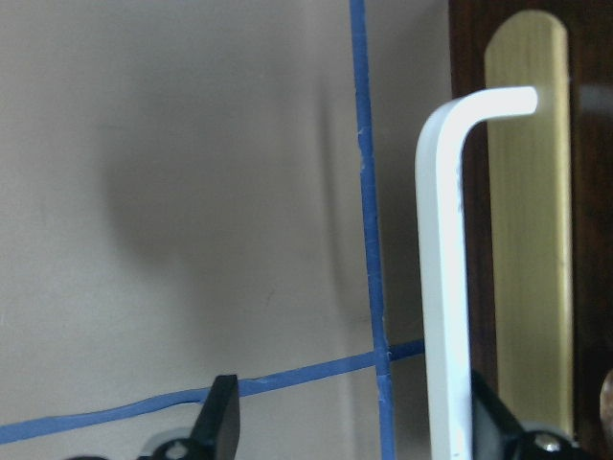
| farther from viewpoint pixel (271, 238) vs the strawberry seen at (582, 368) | Not in frame |
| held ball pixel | Can't see any held ball |
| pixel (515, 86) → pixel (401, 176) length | 129 mm |
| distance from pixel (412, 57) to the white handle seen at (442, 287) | 195 mm |
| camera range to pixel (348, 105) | 276 mm |
